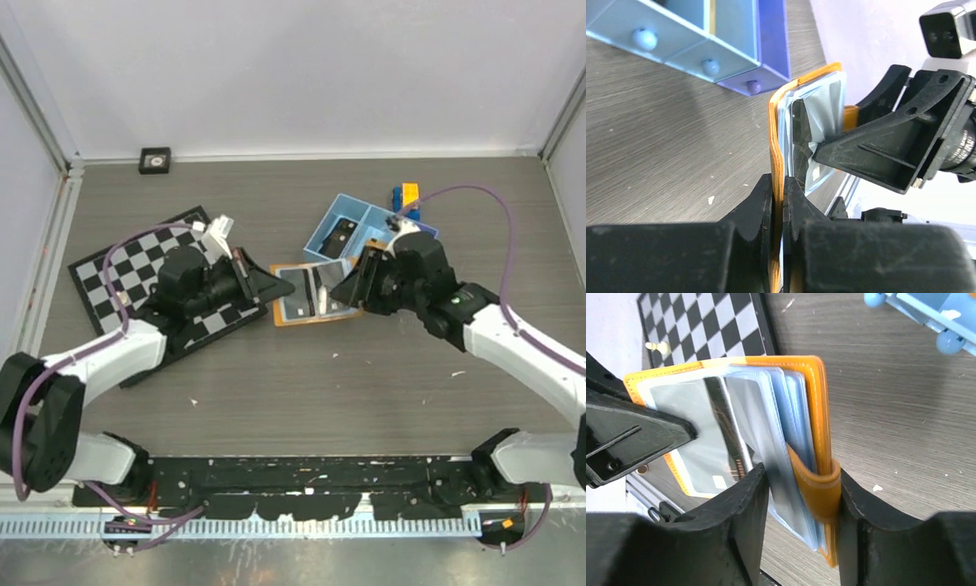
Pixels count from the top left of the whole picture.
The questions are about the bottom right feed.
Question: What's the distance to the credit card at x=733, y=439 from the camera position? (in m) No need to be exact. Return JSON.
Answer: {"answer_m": 0.17}

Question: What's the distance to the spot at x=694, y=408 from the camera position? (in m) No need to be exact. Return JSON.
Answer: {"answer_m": 0.18}

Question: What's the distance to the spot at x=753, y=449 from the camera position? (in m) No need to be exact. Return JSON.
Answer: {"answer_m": 0.16}

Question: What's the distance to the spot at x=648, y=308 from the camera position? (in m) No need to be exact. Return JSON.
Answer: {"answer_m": 0.53}

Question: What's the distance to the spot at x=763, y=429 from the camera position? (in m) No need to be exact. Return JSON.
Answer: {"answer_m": 0.13}

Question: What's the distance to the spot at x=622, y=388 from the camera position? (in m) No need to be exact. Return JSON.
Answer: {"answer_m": 0.20}

